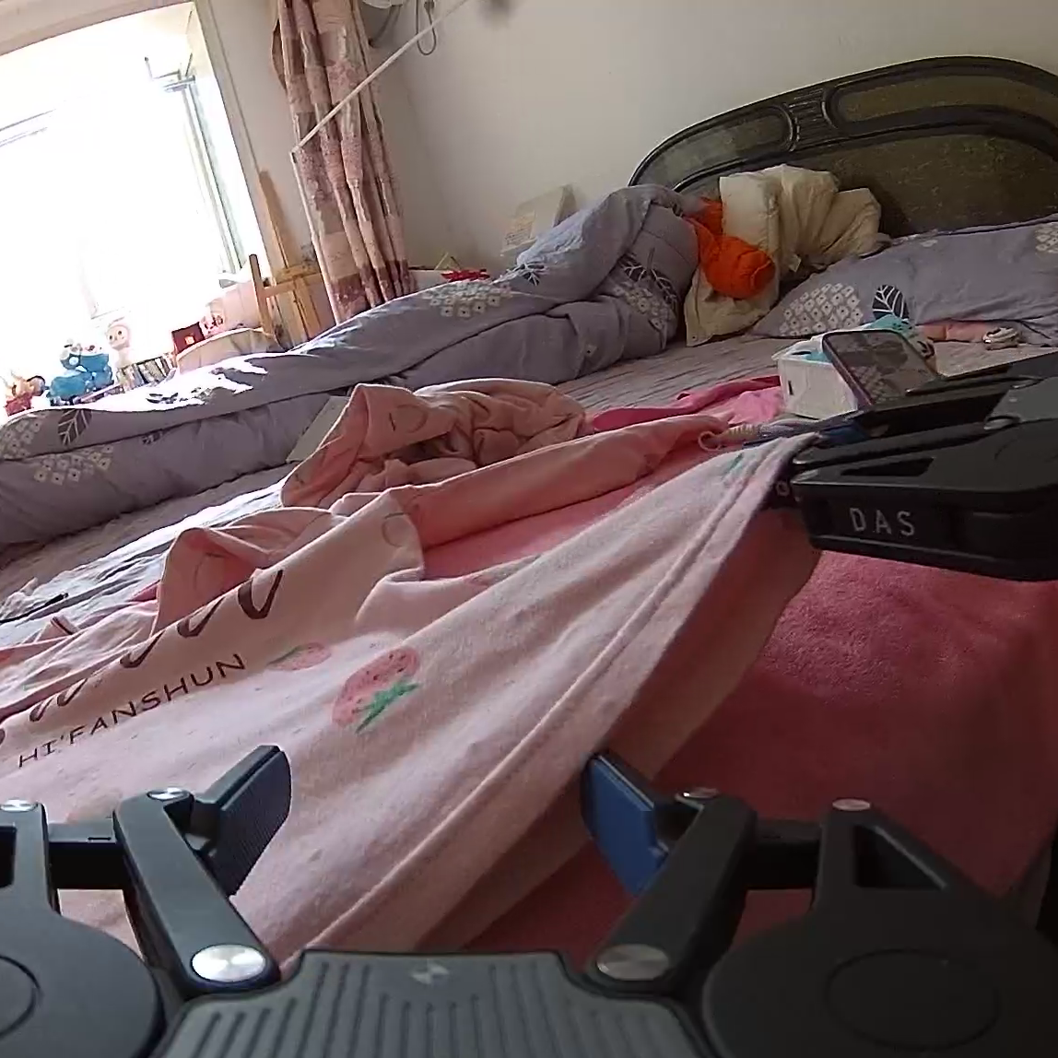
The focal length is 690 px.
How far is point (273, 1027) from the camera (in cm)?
5.2
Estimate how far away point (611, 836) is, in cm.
11.6
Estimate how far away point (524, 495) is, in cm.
46.3
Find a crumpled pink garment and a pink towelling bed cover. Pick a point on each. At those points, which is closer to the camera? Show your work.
Crumpled pink garment: pixel (461, 425), depth ≈ 59.8 cm
Pink towelling bed cover: pixel (894, 664), depth ≈ 20.2 cm
Depths: 20.2 < 59.8
Closer: pink towelling bed cover
